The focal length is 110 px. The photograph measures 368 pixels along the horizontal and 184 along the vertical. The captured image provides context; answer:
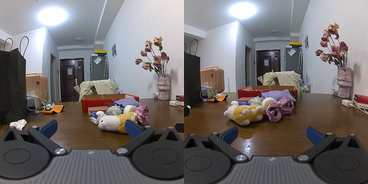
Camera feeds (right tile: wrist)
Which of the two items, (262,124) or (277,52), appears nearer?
(262,124)

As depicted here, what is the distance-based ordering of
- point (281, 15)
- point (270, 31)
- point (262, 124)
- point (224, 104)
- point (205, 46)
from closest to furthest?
1. point (262, 124)
2. point (224, 104)
3. point (281, 15)
4. point (205, 46)
5. point (270, 31)

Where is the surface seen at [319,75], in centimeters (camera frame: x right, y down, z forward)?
(70.2, -27.9, 158.6)

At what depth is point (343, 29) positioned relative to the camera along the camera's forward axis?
697 millimetres

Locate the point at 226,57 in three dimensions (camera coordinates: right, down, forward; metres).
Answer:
(-1.503, -1.084, 2.885)

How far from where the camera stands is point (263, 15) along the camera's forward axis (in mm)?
2569

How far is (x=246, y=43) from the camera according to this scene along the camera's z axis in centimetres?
374.4

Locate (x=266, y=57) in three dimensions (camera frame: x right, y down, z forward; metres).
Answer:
(-0.447, -1.702, 5.007)

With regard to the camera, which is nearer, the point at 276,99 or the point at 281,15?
the point at 276,99

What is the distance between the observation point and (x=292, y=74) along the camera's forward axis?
4.577 feet

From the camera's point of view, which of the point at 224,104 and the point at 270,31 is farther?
the point at 270,31

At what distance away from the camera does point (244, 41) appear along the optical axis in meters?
3.45

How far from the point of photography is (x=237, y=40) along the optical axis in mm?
2880

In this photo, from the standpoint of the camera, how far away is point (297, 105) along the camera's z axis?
1.690 feet

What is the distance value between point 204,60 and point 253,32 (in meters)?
2.25

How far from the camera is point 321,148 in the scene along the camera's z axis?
63 millimetres

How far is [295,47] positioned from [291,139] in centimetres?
340.5

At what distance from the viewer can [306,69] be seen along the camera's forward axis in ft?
8.71

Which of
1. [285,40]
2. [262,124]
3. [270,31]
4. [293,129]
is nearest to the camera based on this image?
[293,129]

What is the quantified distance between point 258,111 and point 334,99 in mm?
565

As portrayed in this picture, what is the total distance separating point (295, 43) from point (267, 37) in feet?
6.32

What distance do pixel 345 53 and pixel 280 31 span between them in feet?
12.62

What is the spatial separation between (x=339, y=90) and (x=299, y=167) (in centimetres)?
85.5
